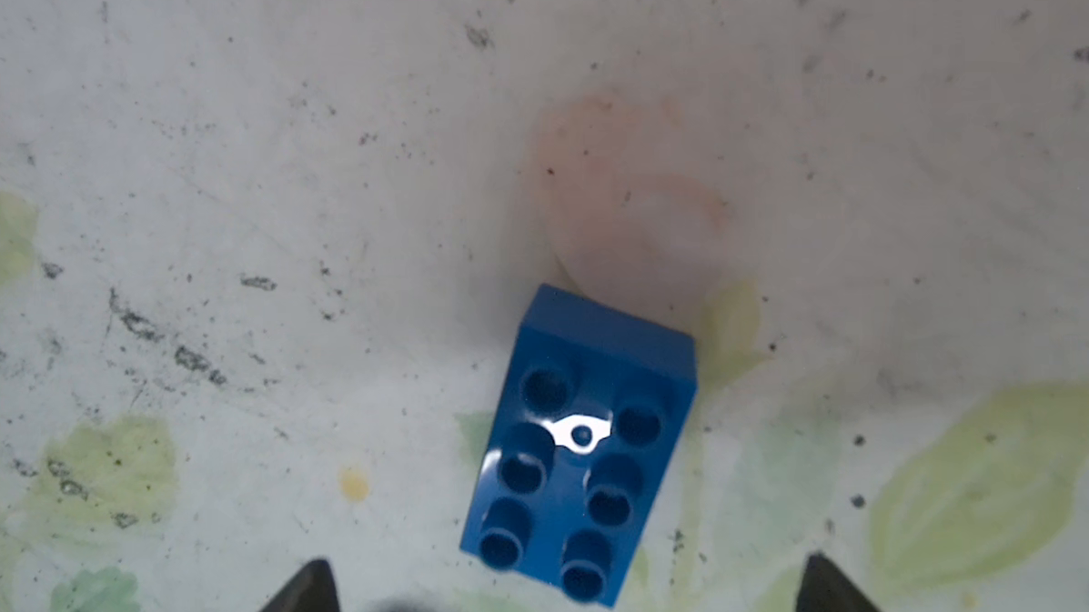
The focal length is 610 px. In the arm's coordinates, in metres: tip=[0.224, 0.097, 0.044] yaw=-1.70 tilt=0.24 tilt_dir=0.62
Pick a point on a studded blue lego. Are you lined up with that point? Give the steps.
Studded blue lego: pixel (579, 446)
Going straight down, the gripper lands at: (585, 515)
Offset right in the image ≈ -0.001 m
Offset up in the image ≈ 0.012 m
Image right, in the arm's axes = (cos(yaw), sin(yaw)) = (cos(-1.70), sin(-1.70)) = (-0.129, -0.992)
Image up, in the arm's axes = (-sin(yaw), cos(yaw)) = (0.992, -0.129)
Move = offset right · image right + offset up · image up = -0.001 · (-0.129, -0.992) + 0.012 · (0.992, -0.129) = (0.012, -0.001) m
Goal = tip + move = (0.224, 0.097) + (0.012, -0.001) = (0.236, 0.096) m
Distance to move = √(0.012² + (-0.001)²) = 0.012 m
Lined up (within 0.02 m)? 0.012 < 0.02, so yes
